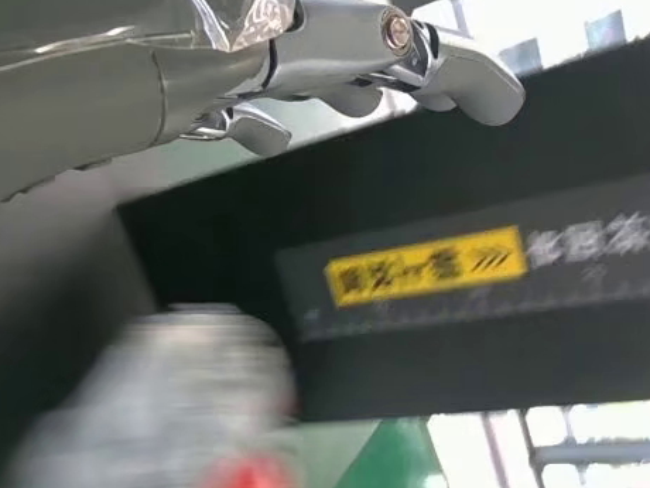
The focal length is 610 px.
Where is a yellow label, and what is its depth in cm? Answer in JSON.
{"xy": [471, 260], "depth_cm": 22.6}
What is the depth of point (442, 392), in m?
0.250
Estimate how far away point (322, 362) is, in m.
0.271
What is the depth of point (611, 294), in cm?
20.8
